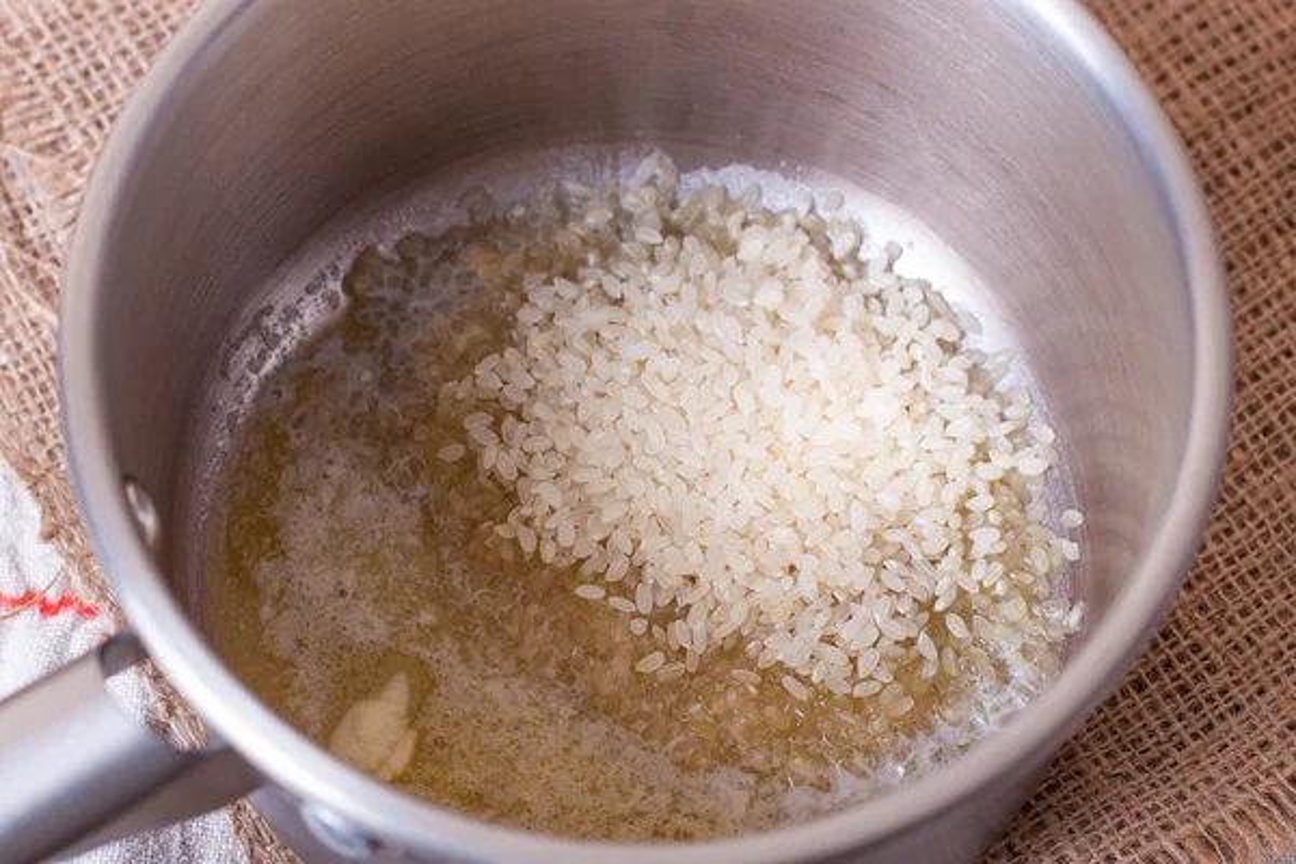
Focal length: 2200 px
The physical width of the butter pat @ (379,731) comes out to 1.2 centimetres.
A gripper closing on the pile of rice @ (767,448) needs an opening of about 10.8 centimetres.
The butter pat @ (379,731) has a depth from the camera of 33.4 centimetres.
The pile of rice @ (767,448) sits 35.1 centimetres from the camera.
